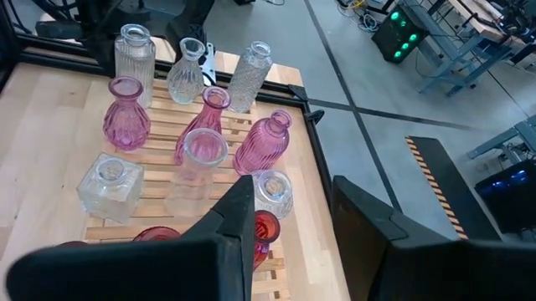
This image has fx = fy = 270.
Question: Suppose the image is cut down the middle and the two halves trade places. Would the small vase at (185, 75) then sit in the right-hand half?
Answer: Yes.

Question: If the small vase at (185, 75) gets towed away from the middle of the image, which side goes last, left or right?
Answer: Right.

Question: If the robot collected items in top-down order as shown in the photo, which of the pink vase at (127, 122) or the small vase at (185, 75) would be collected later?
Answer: The pink vase.

